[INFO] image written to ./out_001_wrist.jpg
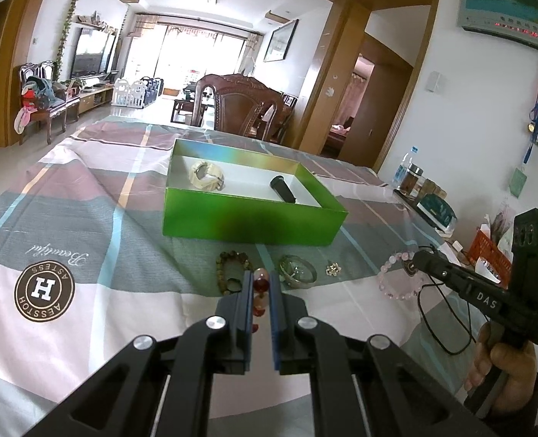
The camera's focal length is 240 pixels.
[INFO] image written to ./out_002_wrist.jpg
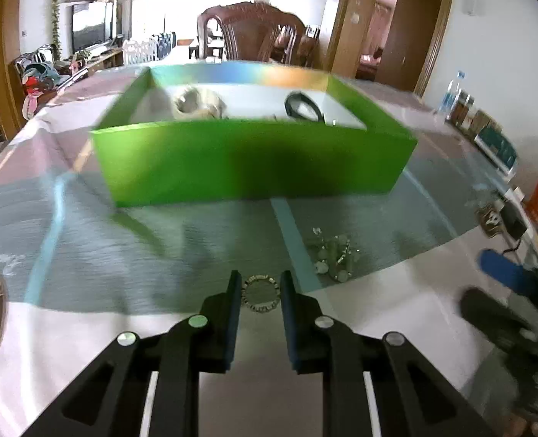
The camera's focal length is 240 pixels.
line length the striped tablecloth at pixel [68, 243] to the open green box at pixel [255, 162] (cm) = 16
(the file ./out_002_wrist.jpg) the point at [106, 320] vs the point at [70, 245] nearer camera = point at [106, 320]
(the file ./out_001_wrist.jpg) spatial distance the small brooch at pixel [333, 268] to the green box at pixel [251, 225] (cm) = 15
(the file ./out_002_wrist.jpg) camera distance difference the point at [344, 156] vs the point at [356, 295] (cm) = 3
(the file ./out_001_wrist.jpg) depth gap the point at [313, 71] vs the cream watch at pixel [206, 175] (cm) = 172
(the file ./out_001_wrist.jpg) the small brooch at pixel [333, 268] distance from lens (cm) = 35
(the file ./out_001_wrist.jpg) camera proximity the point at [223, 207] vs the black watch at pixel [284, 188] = point at [223, 207]
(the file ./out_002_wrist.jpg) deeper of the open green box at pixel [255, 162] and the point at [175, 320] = open green box at pixel [255, 162]
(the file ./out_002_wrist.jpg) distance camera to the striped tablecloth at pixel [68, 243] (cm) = 13
